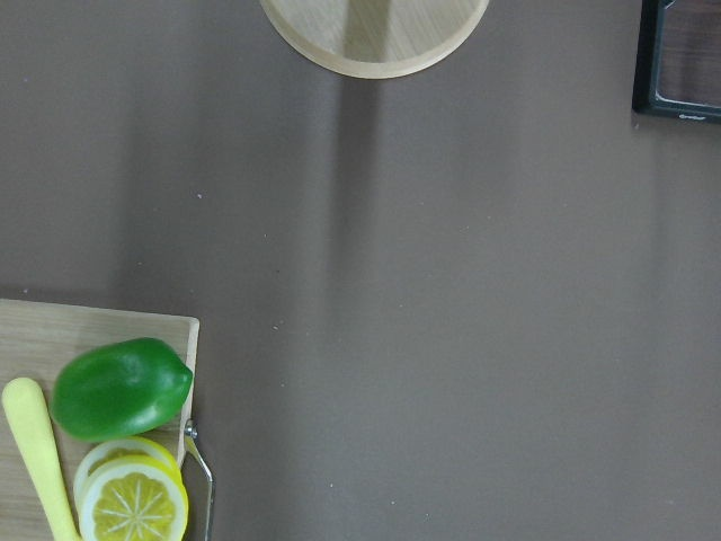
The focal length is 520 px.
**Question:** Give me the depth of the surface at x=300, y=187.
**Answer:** Its depth is about 316 millimetres.

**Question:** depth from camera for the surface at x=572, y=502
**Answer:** Its depth is about 323 millimetres.

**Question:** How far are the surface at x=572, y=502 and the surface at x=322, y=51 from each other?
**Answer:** Roughly 314 millimetres in a straight line.

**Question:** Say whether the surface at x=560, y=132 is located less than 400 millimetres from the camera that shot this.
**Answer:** Yes

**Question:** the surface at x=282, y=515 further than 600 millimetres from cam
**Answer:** No

